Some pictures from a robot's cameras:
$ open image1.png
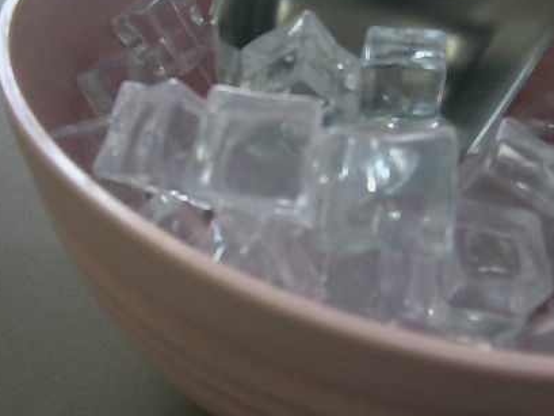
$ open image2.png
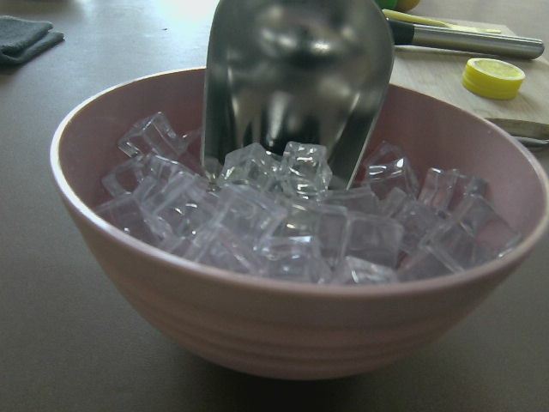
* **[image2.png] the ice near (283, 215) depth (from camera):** 6.7 in
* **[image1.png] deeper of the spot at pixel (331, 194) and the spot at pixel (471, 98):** the spot at pixel (471, 98)
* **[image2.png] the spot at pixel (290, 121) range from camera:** 8.3 in
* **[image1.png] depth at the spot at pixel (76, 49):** 7.0 in
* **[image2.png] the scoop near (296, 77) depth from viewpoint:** 8.1 in
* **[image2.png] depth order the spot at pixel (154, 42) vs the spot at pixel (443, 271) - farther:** the spot at pixel (154, 42)
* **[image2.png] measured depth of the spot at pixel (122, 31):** 20.7 in
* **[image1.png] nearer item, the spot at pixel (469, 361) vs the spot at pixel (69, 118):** the spot at pixel (469, 361)
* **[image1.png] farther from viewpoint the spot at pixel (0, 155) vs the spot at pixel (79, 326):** the spot at pixel (0, 155)
